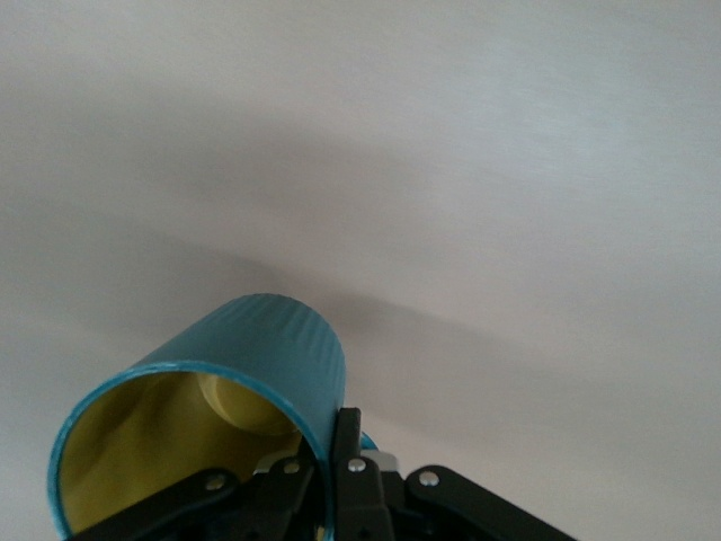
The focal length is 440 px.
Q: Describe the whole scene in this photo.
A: A black gripper with metal screws holds a cup-like container by its wall, with one finger inside it and the other outside. The container is blue on the outside and yellow on the inside. Behind it is a plain, pale greyish surface with soft shadows across it.
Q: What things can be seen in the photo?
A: A cup-like container, a black gripper with screws, and a plain pale surface.
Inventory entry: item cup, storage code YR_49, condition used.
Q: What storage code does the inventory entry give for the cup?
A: YR_49
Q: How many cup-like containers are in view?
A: There is one cup-like container.
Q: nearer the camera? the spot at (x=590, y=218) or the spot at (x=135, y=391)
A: The spot at (x=135, y=391).
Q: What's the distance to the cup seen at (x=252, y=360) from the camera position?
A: 13.0 cm.
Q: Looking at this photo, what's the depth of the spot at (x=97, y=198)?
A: 25.5 cm.
